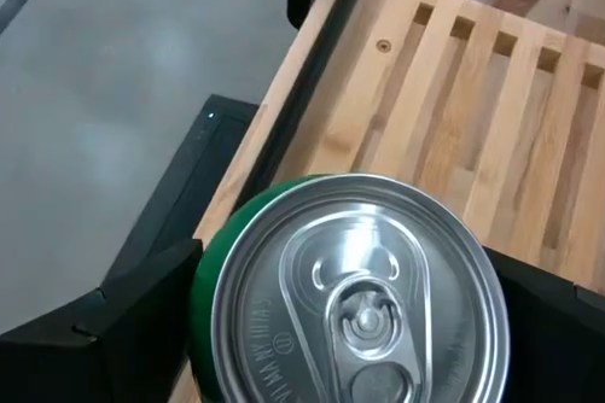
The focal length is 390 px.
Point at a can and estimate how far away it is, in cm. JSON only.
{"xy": [356, 310], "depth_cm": 7.3}
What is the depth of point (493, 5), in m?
0.41
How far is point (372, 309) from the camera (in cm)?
7.2
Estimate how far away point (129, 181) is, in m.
1.28
